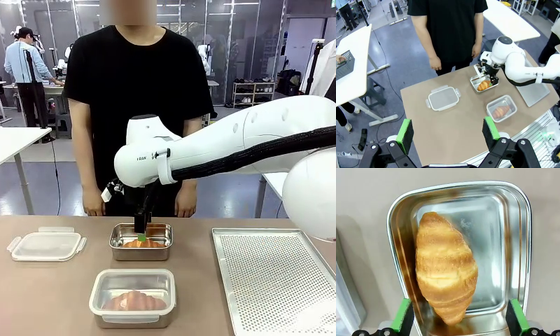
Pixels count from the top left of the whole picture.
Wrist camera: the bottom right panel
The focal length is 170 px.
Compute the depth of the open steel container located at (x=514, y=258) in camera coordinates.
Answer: 17.6 centimeters
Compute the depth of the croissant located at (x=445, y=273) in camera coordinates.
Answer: 16.1 centimeters
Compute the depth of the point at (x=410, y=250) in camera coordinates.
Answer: 18.1 centimeters
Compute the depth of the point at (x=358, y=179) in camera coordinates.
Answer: 17.8 centimeters
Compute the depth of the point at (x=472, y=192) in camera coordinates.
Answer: 16.8 centimeters
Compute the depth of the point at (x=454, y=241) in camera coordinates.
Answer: 16.5 centimeters
